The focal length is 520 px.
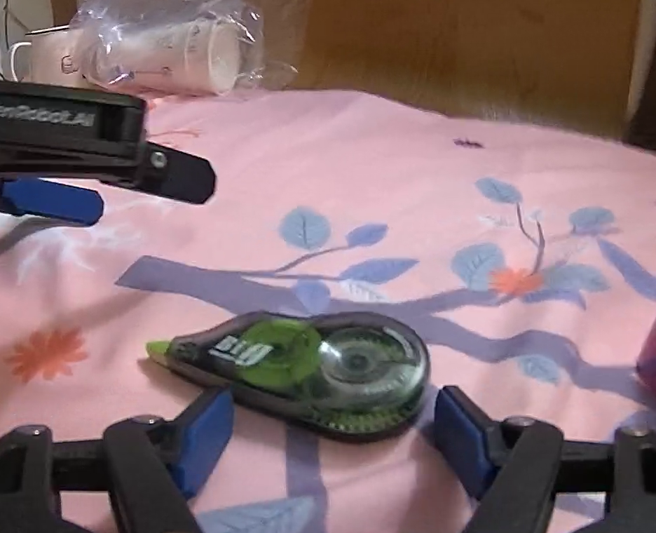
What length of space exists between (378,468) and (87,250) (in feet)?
0.584

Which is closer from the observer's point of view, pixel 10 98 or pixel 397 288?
pixel 10 98

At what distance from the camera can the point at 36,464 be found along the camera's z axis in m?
0.072

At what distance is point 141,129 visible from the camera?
0.139 metres

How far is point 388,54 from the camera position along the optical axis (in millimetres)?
516

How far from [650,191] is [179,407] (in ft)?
1.145

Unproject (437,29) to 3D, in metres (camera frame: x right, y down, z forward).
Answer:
(0.110, -0.240, 0.483)

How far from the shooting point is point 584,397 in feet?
0.542

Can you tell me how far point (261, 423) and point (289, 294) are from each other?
69 millimetres

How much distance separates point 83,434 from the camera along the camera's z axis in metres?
0.148

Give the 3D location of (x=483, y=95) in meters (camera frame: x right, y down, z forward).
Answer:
(0.159, -0.176, 0.503)

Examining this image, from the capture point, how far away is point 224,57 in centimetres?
49.8

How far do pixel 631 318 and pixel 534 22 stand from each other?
0.357m

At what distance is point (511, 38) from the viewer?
18.12 inches

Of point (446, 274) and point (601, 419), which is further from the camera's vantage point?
point (446, 274)

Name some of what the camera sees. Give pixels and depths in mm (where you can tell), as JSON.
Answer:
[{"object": "pink printed cloth", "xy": [412, 189], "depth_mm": 312}, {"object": "green-and-clear plastic correction-tape dispenser", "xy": [303, 371]}]

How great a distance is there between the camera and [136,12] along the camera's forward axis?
1.628 ft

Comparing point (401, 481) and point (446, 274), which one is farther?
point (446, 274)
